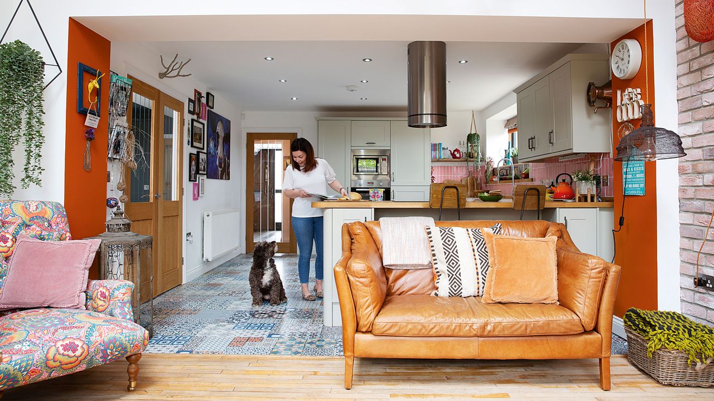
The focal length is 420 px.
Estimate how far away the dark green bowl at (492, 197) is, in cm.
334.2
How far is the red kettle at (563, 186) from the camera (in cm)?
346.3
